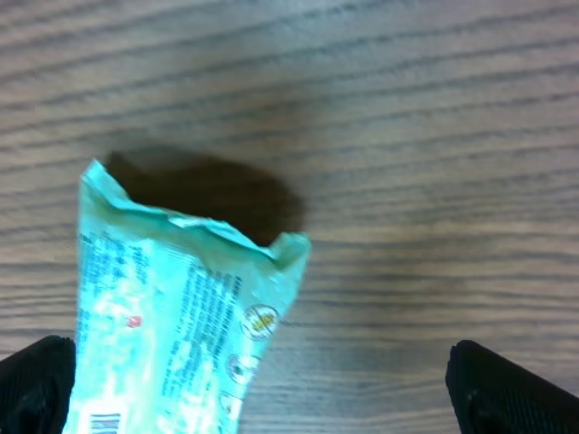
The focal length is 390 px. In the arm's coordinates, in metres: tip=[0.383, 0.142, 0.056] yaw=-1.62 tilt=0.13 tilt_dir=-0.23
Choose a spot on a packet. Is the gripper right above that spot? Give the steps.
Packet: pixel (187, 291)
Spot straight below the gripper: (261, 296)
Offset right in the image: about -0.024 m
Offset up in the image: about 0.001 m
Image right, in the arm's axes = (cos(yaw), sin(yaw)) = (cos(-1.62), sin(-1.62)) = (-0.049, -0.999)
Image up, in the arm's axes = (-sin(yaw), cos(yaw)) = (0.999, -0.049)
Move = offset right * image right + offset up * image up = -0.024 * (-0.049, -0.999) + 0.001 * (0.999, -0.049) = (0.002, 0.024) m
New position = tip + move = (0.383, 0.142) + (0.002, 0.024) = (0.385, 0.166) m
Length of the move = sqrt(0.002^2 + 0.024^2) = 0.024 m
Lined up (within 0.02 m)? 0.024 >= 0.02, so no
